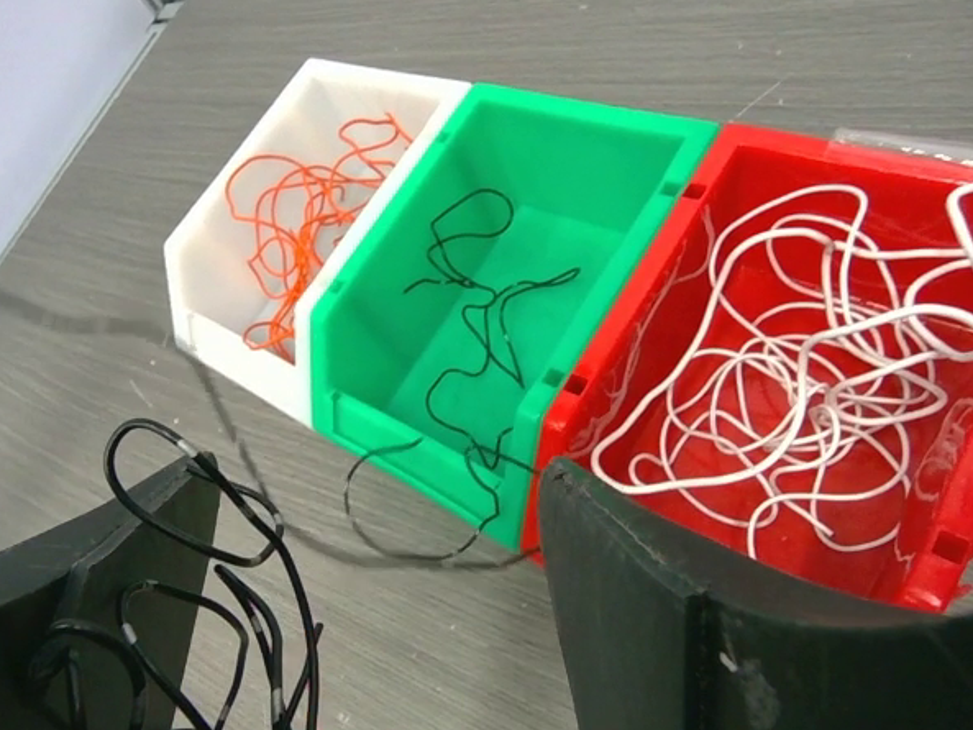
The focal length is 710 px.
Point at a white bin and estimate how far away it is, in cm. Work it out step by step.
Pixel: (335, 91)
Opposite edges: (220, 373), (361, 68)
Span in pixels = √((361 − 220)² + (373 − 68)²) = 336 px
Physical span ≈ 18.4 cm
Depth = focal length × physical span / span in pixels = 710 × 18.4 / 336 = 38.9 cm
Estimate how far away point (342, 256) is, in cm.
32.6
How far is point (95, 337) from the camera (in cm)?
50.8
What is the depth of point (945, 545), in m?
0.19
